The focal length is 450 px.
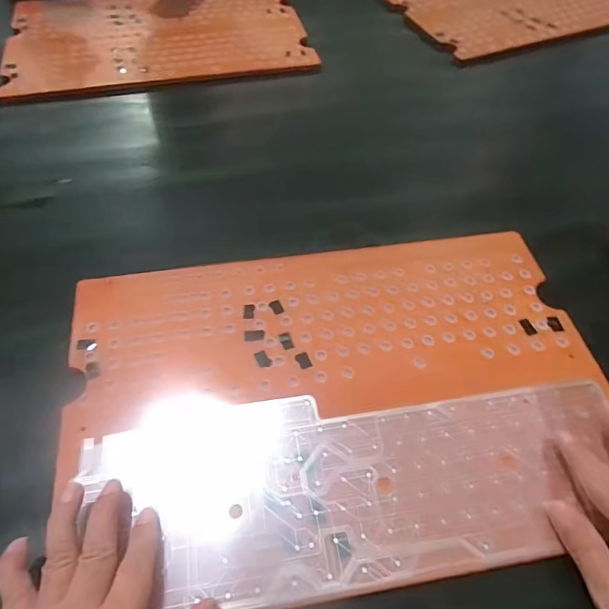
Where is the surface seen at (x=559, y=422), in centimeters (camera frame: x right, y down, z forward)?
(19.7, 9.1, 35.8)

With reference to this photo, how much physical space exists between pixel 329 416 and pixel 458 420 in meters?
0.10

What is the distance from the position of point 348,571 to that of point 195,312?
0.23 m

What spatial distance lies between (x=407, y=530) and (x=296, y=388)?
0.414 feet

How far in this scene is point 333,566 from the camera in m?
0.29

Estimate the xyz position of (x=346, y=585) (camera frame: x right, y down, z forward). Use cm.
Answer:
(2.7, 17.8, 28.8)

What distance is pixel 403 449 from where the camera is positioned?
33.9cm

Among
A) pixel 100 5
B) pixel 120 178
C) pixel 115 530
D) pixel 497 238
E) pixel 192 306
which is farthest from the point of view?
pixel 100 5

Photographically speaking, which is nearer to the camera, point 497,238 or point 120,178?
point 497,238

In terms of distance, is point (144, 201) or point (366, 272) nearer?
point (366, 272)

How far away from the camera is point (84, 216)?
48.4 cm

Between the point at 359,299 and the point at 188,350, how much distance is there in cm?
15.7

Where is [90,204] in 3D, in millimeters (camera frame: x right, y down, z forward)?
(-236, -110, 492)

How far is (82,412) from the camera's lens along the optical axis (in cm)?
34.3

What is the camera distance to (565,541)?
0.30 m

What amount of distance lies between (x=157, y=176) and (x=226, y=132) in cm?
11.4

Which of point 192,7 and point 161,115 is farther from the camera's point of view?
point 192,7

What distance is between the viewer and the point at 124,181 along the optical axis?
0.52m

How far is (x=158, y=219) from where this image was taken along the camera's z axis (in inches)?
20.87

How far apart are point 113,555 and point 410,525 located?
0.19 meters

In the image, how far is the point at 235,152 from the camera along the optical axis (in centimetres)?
58.9

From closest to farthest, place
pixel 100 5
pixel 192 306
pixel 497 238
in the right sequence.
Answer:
pixel 192 306 < pixel 497 238 < pixel 100 5

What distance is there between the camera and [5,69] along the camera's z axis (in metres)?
0.59
